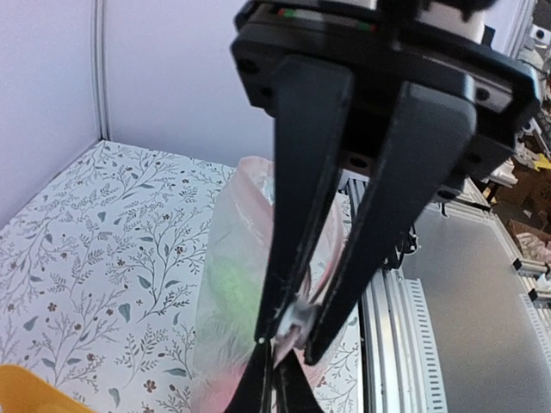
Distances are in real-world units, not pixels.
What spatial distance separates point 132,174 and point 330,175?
0.66 metres

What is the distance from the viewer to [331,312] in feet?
0.24

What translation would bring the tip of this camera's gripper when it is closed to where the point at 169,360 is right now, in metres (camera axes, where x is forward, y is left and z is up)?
(0.242, 0.139, -0.159)

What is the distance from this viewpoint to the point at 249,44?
0.07 m

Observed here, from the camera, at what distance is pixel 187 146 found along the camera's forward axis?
773 millimetres

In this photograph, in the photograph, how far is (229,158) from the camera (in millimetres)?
779

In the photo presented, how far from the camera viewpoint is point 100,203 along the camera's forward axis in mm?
540

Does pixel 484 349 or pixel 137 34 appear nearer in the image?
pixel 484 349

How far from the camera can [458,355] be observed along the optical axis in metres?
0.40

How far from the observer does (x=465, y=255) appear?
61.8cm

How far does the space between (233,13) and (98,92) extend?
433mm

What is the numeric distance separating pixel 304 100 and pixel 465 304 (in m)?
0.62

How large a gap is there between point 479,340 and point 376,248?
57.4 centimetres

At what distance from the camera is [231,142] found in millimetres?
750

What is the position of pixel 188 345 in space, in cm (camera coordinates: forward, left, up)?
(36.2, 11.6, -19.7)

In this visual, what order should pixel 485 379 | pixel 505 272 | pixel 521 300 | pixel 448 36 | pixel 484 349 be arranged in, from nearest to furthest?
pixel 448 36
pixel 485 379
pixel 484 349
pixel 521 300
pixel 505 272

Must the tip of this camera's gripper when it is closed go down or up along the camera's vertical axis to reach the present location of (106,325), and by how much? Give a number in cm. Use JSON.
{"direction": "down", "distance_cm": 12.5}

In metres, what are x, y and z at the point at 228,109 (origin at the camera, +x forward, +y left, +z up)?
(0.699, 0.110, 0.231)

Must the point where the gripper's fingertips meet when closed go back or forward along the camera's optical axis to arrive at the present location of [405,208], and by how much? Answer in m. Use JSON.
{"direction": "back", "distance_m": 0.031}

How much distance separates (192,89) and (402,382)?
75.2 cm

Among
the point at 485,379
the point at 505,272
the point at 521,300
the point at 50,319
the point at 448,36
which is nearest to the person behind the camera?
the point at 448,36

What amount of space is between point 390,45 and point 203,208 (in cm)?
55.7

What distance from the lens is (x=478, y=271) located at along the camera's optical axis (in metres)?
0.58

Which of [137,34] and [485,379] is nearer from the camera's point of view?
[485,379]

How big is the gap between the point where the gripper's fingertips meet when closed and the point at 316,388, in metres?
0.32

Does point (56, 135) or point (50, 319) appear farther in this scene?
point (56, 135)

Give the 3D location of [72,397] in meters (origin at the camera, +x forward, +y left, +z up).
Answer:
(0.256, 0.255, -0.247)
